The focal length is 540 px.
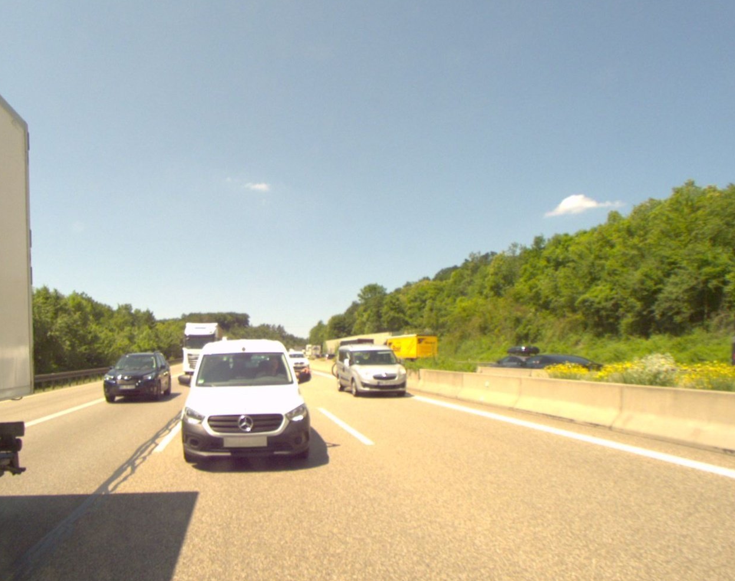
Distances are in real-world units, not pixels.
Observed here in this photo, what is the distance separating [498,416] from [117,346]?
55.6 meters

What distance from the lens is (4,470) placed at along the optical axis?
171 inches

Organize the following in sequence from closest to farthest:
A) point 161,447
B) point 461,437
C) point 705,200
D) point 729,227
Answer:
1. point 161,447
2. point 461,437
3. point 729,227
4. point 705,200

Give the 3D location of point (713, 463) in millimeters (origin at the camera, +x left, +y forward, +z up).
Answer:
(-4493, 8363, -2435)

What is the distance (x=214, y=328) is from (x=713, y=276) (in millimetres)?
36498

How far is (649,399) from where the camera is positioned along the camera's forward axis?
1009 cm

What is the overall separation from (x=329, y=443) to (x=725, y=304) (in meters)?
46.6

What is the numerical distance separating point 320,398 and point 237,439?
40.6ft

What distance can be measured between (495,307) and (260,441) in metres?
80.6

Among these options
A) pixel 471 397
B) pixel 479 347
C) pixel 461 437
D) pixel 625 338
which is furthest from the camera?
pixel 479 347

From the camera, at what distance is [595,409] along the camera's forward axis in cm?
1138

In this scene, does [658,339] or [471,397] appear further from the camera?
[658,339]

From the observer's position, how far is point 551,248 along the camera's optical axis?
83.2m

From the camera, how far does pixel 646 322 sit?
53.8 meters

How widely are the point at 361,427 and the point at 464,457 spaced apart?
3420 mm

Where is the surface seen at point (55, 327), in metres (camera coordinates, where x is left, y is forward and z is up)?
(23.33, 35.86, -2.58)

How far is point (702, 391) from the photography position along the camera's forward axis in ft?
34.3

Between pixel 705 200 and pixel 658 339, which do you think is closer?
pixel 658 339

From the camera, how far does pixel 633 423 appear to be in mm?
10364

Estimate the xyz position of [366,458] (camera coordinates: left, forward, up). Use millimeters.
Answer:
(86, 8235, -2603)

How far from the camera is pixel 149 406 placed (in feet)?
52.3

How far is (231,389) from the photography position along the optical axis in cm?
810

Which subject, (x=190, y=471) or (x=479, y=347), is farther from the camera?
(x=479, y=347)
